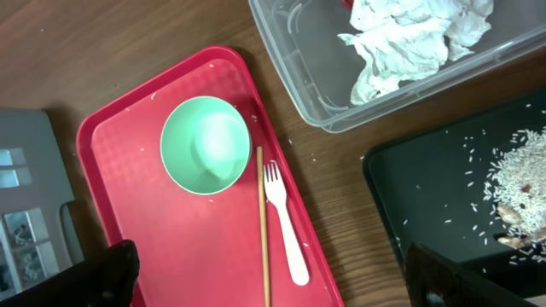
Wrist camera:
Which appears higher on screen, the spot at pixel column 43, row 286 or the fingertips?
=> the fingertips
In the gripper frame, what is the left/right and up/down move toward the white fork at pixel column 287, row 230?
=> right 0.020 meters, down 0.166 meters
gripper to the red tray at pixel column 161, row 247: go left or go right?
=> left
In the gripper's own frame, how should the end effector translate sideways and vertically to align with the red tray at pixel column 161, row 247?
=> left 0.162 meters, down 0.225 meters
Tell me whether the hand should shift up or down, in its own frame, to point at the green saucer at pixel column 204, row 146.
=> down
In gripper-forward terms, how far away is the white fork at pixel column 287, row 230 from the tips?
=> 0.208 meters
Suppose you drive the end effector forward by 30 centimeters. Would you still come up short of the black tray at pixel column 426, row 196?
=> no
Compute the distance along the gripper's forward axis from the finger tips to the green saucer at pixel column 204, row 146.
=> 0.267 meters
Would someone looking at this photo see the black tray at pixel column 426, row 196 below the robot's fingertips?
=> no
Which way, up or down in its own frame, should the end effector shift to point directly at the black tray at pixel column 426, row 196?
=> down
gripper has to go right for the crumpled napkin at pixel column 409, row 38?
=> yes
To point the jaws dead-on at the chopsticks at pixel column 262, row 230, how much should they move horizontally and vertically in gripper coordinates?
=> left 0.012 meters, down 0.171 meters
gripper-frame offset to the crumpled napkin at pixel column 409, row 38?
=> right 0.149 meters, up 0.060 meters, forward 0.251 meters
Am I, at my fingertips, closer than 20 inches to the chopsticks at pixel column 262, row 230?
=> yes
